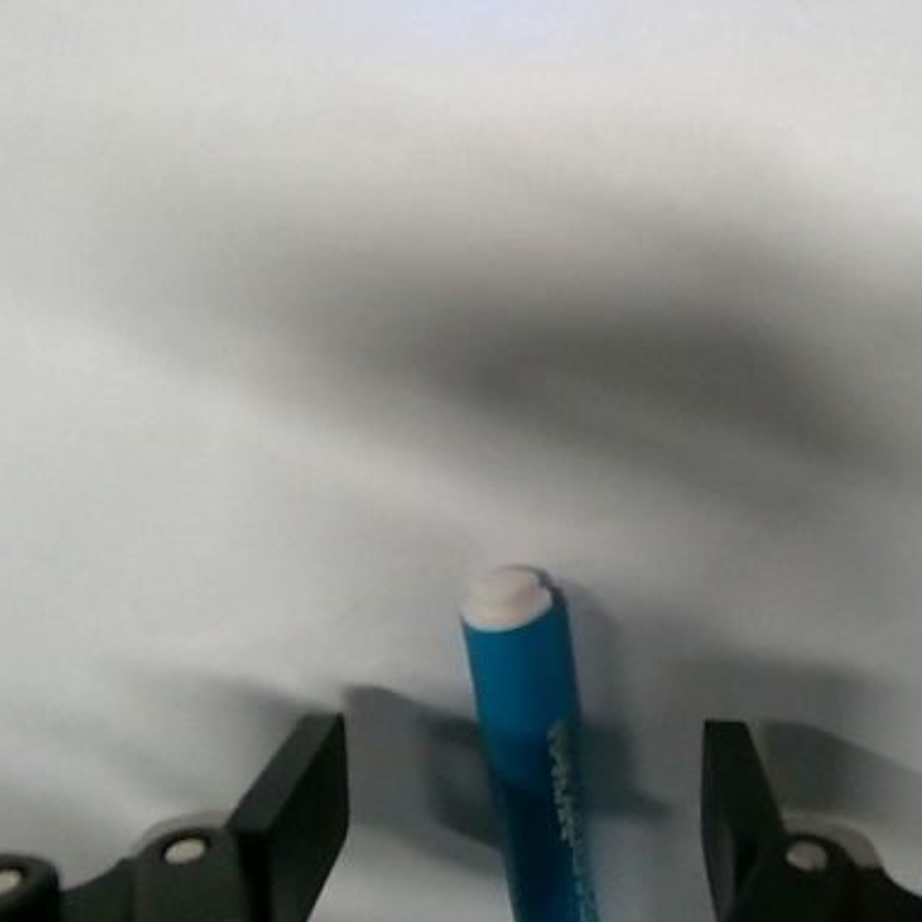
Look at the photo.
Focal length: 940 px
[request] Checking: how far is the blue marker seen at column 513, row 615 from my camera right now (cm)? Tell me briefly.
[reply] Its depth is about 15.3 centimetres.
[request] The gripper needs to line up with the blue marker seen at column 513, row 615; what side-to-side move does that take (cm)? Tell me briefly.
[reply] 0.2 centimetres to the left, roughly.
